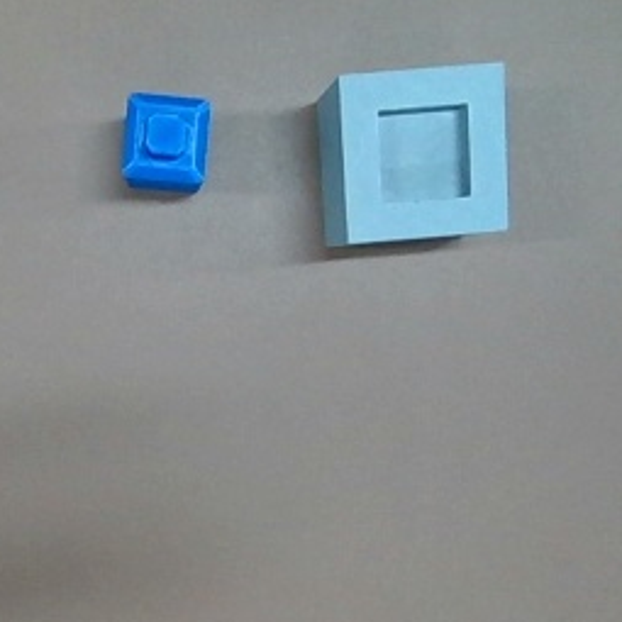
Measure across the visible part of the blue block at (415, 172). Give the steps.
Real size ≈ 8.9 cm
Endpoints: (408, 72), (421, 237)
Size in the image = √((421 − 408)² + (237 − 72)²) = 166 px
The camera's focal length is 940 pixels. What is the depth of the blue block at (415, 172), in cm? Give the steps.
Distance from the camera = focal length × real size / size in the image = 940 × 8.9 / 166 = 50.4 cm
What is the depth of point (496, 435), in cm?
61.9
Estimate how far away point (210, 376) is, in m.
0.611
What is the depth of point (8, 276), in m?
0.598
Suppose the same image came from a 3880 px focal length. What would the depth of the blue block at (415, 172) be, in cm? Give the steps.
Distance from the camera = focal length × real size / size in the image = 3880 × 8.9 / 166 = 208.0 cm
